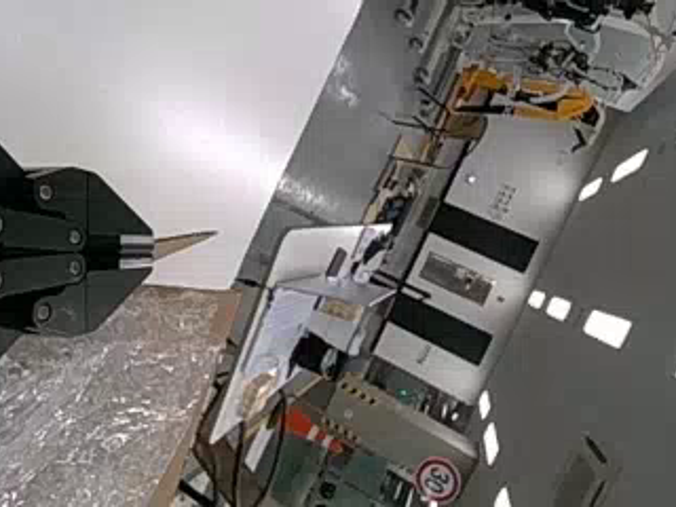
Does the photo show a round sign? True or false? -> True.
